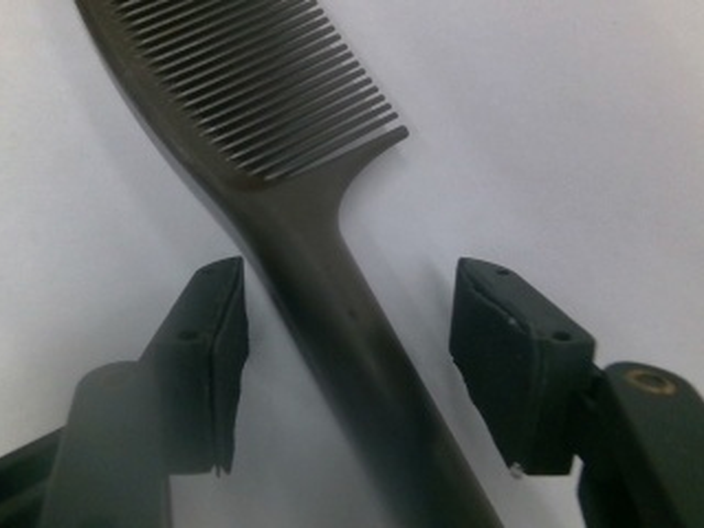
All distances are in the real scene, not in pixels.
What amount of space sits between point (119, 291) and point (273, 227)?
1.59 inches

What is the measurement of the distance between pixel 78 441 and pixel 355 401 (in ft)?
0.16

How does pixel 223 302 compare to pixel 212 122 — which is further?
pixel 212 122

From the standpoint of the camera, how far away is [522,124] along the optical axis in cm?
12.3

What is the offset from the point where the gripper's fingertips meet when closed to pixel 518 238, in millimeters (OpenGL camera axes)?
(42, 13, -8)

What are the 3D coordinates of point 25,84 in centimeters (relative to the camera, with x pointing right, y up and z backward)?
(-7.9, 4.4, -10.8)

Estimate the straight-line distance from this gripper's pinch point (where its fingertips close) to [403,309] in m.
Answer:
0.01

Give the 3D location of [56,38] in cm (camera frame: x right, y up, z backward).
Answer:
(-7.2, 5.5, -11.0)

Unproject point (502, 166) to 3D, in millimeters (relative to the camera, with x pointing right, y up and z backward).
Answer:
(37, 24, -121)

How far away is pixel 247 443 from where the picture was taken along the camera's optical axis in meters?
0.11

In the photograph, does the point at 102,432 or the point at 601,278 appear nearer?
the point at 102,432

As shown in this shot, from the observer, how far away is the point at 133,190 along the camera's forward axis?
110 millimetres

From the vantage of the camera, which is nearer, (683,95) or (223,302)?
(223,302)

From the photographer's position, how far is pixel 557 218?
122mm

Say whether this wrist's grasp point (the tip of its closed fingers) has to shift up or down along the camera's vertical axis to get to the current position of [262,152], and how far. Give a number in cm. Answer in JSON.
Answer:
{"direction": "up", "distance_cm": 3.2}

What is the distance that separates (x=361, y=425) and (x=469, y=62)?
0.298 feet

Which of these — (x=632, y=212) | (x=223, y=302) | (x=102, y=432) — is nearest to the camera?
(x=102, y=432)

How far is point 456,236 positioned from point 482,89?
38 mm

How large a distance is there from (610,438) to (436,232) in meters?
0.06

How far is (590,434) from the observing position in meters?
0.07

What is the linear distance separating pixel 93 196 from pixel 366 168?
0.216 ft

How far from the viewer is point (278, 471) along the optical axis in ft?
0.36

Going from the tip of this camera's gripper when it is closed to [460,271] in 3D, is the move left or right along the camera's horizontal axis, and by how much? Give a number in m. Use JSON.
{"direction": "right", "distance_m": 0.022}

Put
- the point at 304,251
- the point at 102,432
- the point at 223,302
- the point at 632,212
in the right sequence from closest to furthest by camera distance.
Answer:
the point at 102,432
the point at 223,302
the point at 304,251
the point at 632,212

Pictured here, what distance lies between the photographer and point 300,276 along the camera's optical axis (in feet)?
0.33

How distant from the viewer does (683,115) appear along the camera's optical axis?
128mm

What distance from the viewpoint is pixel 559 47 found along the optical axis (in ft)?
0.41
